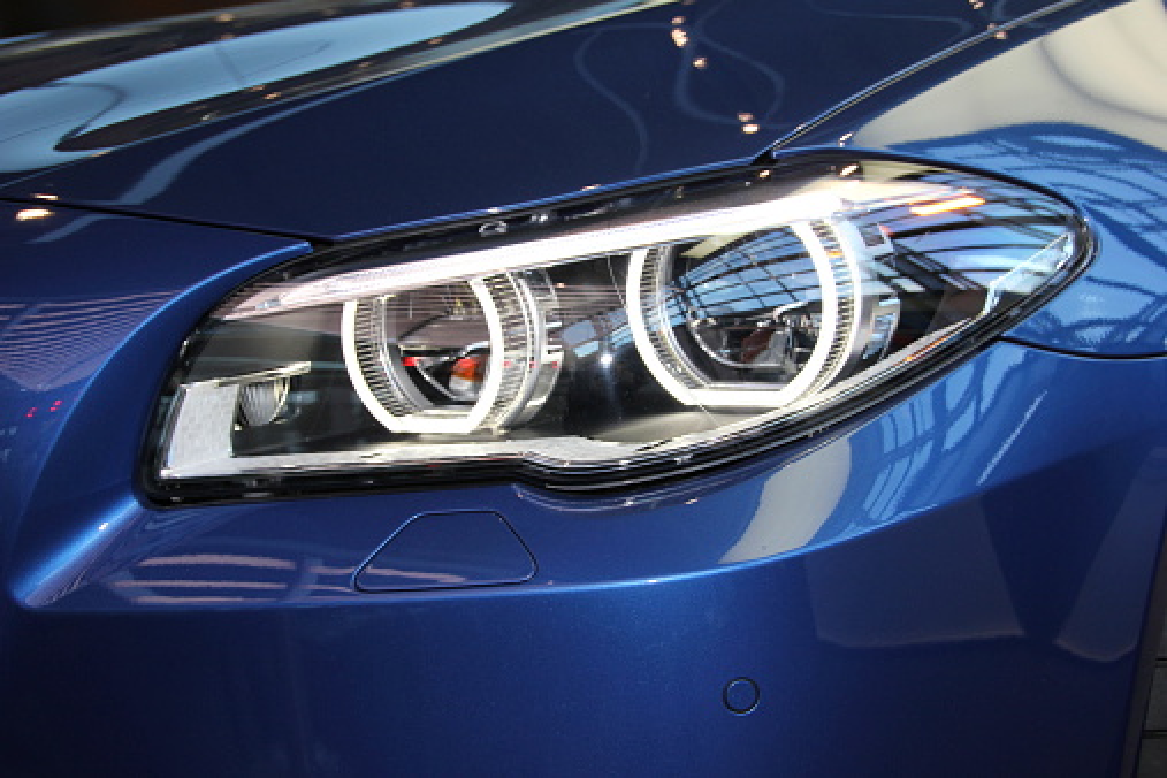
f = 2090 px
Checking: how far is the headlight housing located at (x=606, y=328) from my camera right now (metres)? 1.28 meters
